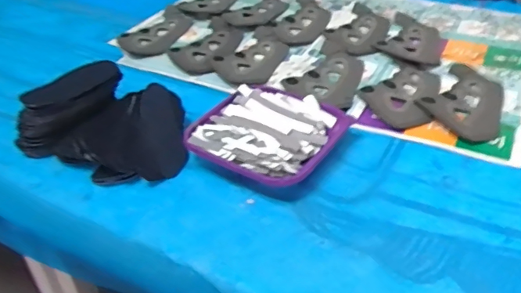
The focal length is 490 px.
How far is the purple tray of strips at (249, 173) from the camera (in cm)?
67.6
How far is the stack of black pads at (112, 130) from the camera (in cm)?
65.2
